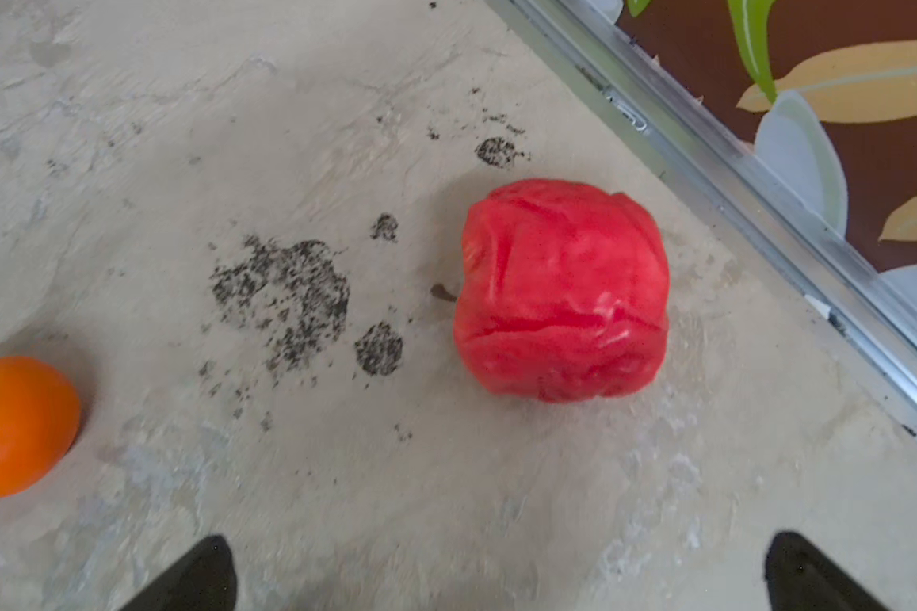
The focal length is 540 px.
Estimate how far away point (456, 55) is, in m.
0.259
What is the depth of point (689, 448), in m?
0.196
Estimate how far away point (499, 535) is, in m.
0.183
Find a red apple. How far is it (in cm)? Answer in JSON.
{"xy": [560, 290], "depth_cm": 14.9}
